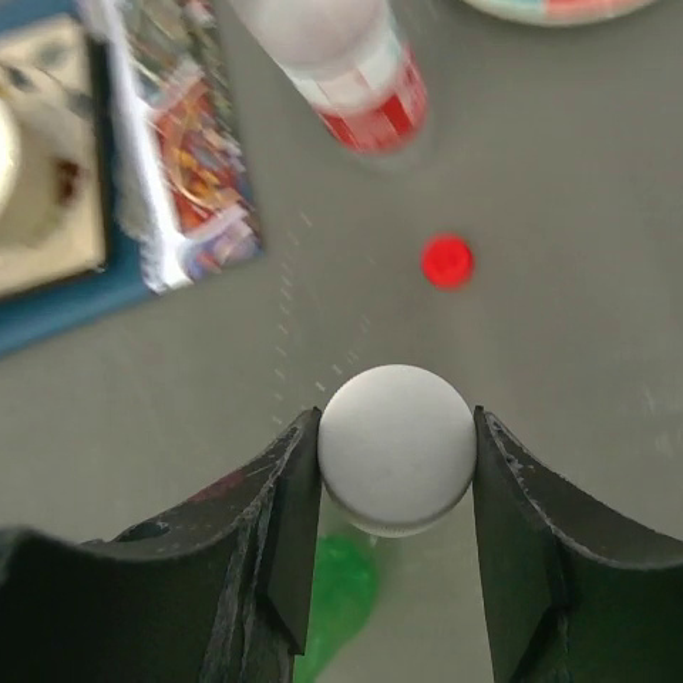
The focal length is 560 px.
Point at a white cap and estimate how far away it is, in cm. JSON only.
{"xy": [397, 430], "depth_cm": 13.0}
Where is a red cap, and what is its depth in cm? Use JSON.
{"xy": [448, 263], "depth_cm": 34.2}
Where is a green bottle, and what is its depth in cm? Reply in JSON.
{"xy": [345, 594], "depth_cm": 29.9}
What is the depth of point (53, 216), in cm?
40.3
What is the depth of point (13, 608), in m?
0.03
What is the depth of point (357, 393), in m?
0.14
